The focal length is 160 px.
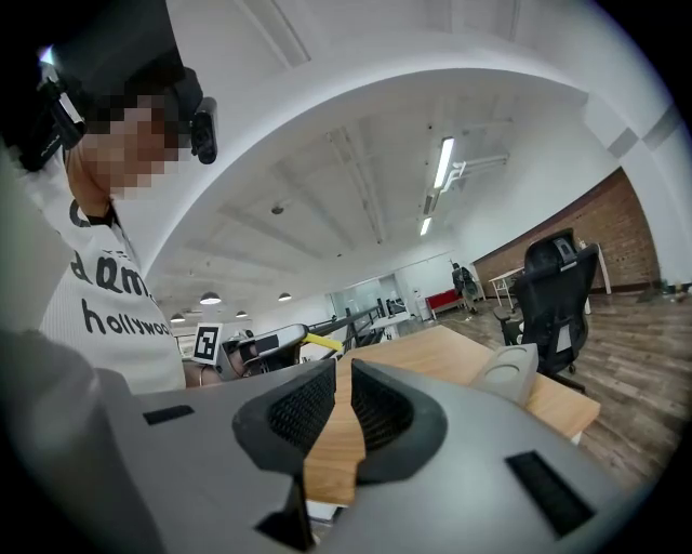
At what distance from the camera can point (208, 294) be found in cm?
332.8

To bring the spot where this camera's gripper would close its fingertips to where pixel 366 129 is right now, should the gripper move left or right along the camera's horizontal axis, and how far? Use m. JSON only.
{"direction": "right", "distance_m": 0.305}

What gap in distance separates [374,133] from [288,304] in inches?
219.72

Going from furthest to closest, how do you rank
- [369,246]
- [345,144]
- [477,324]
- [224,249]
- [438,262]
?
[369,246]
[438,262]
[224,249]
[477,324]
[345,144]

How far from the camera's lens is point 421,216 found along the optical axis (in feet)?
16.242

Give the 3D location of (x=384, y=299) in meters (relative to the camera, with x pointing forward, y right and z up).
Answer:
(5.287, 1.261, -0.600)

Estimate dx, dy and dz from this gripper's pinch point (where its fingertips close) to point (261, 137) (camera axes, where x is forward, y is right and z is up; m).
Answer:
(0.633, -0.507, 0.920)

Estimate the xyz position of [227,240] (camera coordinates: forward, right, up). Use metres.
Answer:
(3.618, -3.040, 1.035)

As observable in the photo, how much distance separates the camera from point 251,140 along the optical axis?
77.9 centimetres

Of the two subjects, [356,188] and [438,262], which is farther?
[438,262]

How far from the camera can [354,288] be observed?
5.519m

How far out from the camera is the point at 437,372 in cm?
52.2

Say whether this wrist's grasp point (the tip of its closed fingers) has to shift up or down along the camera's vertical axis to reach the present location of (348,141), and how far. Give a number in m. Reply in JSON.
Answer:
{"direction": "up", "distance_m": 2.178}

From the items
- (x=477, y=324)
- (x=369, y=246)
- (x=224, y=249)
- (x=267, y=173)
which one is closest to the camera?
(x=267, y=173)

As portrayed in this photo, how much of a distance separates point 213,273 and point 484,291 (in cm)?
933.3

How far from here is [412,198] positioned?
392.5 cm

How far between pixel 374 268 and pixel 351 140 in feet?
12.959

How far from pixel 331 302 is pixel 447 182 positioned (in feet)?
15.321

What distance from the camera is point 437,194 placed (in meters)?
2.951

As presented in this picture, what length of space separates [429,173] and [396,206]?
1.266m

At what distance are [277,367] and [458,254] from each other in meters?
6.397

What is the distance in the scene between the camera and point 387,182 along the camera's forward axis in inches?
126.33

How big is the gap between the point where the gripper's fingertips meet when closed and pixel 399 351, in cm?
98.3

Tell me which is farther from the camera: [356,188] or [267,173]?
[356,188]

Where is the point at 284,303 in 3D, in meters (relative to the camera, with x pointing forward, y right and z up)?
(5.858, -2.272, -0.839)

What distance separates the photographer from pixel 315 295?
18.744ft

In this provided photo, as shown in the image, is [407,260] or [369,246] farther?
[369,246]
